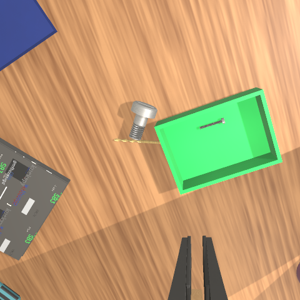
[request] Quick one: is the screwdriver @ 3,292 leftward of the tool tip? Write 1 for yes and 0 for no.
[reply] 1
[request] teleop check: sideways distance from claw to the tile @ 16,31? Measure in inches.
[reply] left by 8 inches
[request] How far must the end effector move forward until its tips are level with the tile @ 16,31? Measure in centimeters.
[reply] 22 centimeters
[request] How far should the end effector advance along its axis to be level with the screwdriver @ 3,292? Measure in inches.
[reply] 8 inches
